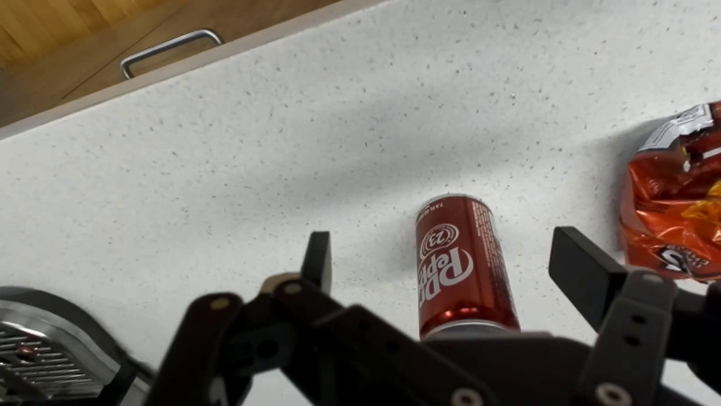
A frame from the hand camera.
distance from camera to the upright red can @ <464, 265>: 24.0 centimeters.
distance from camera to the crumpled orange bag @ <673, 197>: 22.6 centimeters.
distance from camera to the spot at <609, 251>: 31.8 centimeters.
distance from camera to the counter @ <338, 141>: 27.0 centimeters.
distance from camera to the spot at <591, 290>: 13.1 centimeters.
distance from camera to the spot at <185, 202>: 31.7 centimeters.
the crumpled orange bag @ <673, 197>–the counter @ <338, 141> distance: 19.6 centimeters.
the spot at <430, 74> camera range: 23.5 centimeters.
